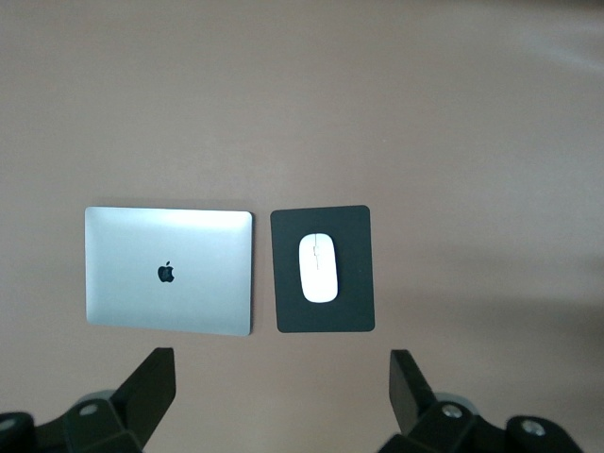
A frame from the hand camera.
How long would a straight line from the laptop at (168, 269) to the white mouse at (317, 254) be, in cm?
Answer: About 26 centimetres
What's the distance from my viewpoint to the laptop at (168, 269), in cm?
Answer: About 63 centimetres
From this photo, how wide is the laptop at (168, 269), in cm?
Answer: About 21 centimetres
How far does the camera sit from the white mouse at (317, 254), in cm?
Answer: About 59 centimetres
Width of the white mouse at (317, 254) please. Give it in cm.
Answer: About 6 centimetres
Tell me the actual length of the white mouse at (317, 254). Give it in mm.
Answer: About 113 millimetres
